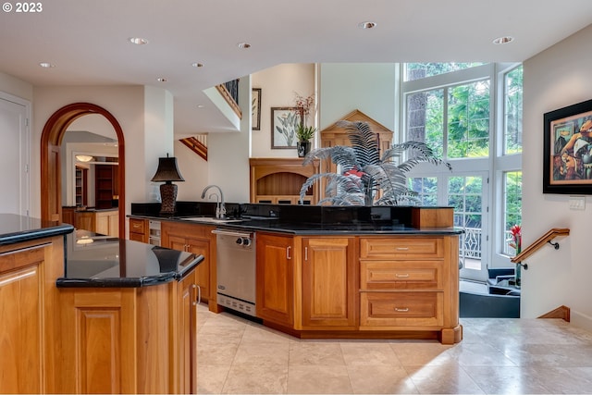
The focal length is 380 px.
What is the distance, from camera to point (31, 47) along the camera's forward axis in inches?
126

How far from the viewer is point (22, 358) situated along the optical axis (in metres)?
1.26

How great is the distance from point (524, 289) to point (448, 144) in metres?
3.73

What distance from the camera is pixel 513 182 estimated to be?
6.13 meters

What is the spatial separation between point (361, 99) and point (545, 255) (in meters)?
4.67

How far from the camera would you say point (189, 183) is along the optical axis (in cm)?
797

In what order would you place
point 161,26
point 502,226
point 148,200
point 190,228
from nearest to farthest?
point 161,26, point 190,228, point 148,200, point 502,226

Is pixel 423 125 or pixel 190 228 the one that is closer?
pixel 190 228

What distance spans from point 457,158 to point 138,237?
5541 mm

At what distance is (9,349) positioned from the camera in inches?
48.1

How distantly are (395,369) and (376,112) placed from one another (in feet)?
18.7

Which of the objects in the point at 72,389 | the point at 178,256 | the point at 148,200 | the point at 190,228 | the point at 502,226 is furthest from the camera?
the point at 502,226

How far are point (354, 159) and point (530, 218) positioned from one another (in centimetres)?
184

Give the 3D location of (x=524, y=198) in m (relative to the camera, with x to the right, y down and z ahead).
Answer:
(2.33, 0.01, 3.83)

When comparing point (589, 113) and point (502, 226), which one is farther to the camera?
point (502, 226)

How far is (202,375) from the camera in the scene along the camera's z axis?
2.30 m

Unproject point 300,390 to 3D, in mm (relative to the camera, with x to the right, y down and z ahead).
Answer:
(24, 1098, 2139)

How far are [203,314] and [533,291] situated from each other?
3230 mm

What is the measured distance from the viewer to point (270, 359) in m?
2.54

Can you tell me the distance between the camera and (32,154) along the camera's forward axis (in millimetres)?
4469

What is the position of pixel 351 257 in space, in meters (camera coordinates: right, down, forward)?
(0.42, 0.45, 2.82)

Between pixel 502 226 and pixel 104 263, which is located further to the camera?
pixel 502 226

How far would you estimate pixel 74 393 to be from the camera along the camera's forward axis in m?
1.31
